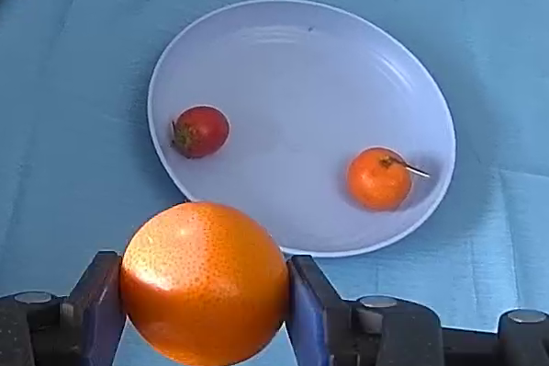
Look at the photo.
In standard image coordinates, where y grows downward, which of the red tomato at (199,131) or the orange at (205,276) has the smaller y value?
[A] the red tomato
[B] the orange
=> [A]
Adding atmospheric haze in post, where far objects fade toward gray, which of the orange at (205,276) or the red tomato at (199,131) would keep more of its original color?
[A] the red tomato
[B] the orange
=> [B]
